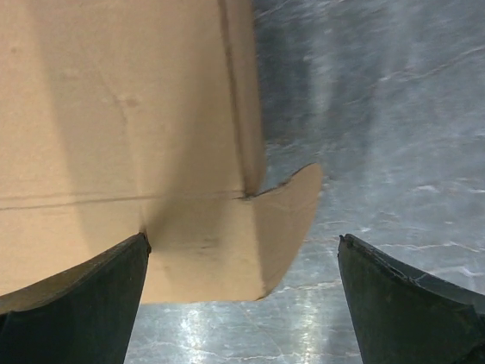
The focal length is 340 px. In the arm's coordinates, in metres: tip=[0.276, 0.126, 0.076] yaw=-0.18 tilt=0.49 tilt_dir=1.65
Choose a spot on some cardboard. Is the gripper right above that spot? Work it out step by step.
Cardboard: pixel (116, 111)
Spot straight below the gripper: (241, 243)
Error right in the picture ≈ -0.048 m
Error up in the picture ≈ 0.056 m
Picture right, in the arm's axes = (cos(yaw), sin(yaw)) = (cos(-0.18), sin(-0.18)) = (0.984, -0.179)
Picture up, in the arm's axes = (-sin(yaw), cos(yaw)) = (0.179, 0.984)
Move = error right · picture right + error up · picture up = -0.048 · (0.984, -0.179) + 0.056 · (0.179, 0.984) = (-0.037, 0.064) m
Target = tip + move = (0.276, 0.126) + (-0.037, 0.064) = (0.239, 0.190) m
Distance to move = √((-0.037)² + 0.064²) = 0.074 m
Lined up (within 0.02 m)? 0.074 ≥ 0.02, so no
